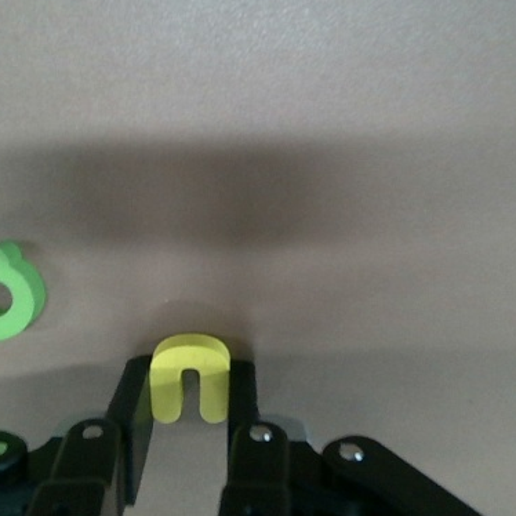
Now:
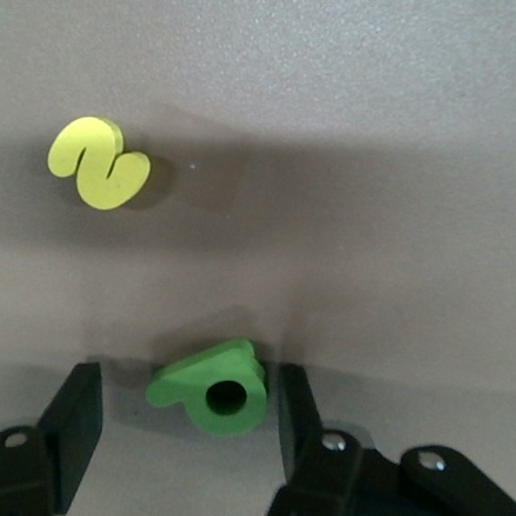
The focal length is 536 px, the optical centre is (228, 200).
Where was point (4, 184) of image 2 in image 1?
out of view
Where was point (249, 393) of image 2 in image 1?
[13, 291]
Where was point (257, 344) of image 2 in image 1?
[23, 244]
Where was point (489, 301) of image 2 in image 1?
[231, 160]
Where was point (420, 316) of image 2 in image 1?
[168, 187]
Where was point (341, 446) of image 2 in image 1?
on the gripper
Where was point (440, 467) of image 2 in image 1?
on the gripper
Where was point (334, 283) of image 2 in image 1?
[79, 168]
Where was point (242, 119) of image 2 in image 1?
out of view
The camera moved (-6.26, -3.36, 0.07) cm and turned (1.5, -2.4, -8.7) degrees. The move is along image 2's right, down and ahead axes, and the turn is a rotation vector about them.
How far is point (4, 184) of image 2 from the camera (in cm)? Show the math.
Same point in image 1: out of view, so can't triangulate
Depth ≈ 15.2 cm
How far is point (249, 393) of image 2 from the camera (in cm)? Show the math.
Same point in image 1: (13, 291)
Lens distortion: small
Without the rotation = (13, 291) rotated by (-1.5, 2.4, 8.7) degrees = (26, 272)
Shift in x = 26 - 249 = -223 px
Pixels from centre = 26 - 228 = -202 px
Depth = (focal length × move right - pixels from centre × move ahead) / shift = (536 × (-6.26) - (-202) × 0.07) / (-223) = (-3355.36 - (-14.14)) / (-223) = -3341.22 / (-223) = 15.0 cm
